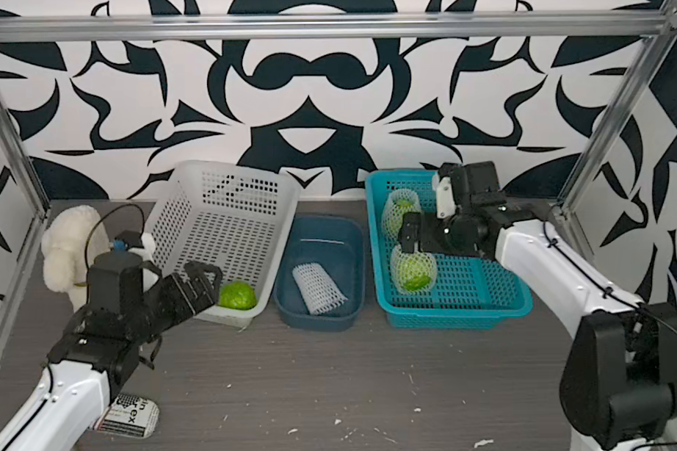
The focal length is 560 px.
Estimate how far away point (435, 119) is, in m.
1.13
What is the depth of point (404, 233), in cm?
89.0
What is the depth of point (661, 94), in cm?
100.9
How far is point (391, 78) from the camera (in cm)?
104.7
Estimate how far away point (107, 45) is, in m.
0.99
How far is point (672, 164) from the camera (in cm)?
95.6
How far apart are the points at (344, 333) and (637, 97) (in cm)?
69.9
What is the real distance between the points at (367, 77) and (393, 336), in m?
0.49
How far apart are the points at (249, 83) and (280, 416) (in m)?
0.61
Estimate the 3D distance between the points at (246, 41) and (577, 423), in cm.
78.2
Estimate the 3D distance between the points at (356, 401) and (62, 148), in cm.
77.5
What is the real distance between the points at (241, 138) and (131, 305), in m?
0.57
